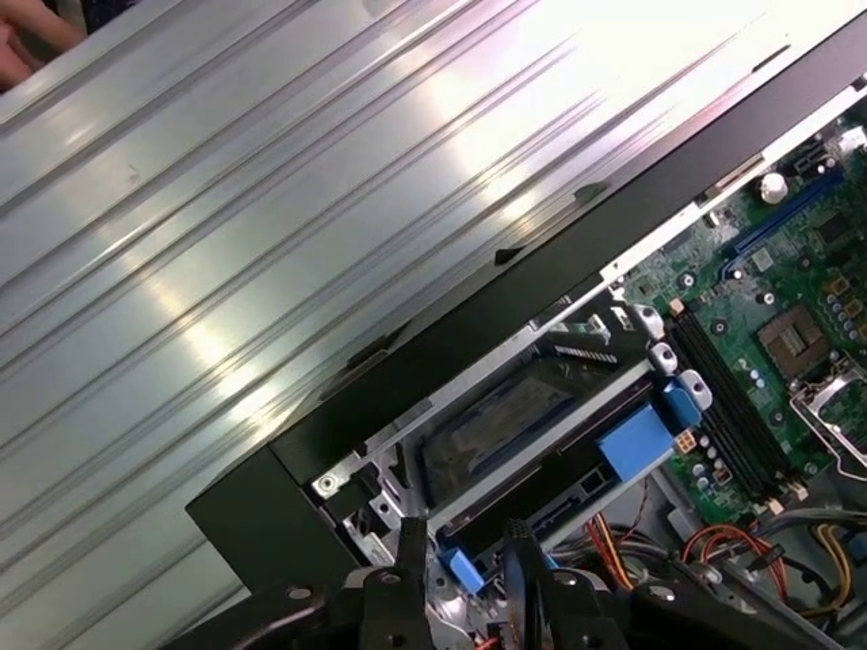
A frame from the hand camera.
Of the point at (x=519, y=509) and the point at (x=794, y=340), the point at (x=794, y=340) is lower.
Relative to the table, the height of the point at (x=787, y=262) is 1.9 cm.
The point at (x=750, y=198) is 1.8 cm above the table.
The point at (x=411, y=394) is 17.7 cm above the table.
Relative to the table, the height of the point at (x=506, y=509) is 15.8 cm.
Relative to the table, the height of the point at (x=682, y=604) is 26.6 cm.
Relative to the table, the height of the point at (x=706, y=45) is 0.0 cm.
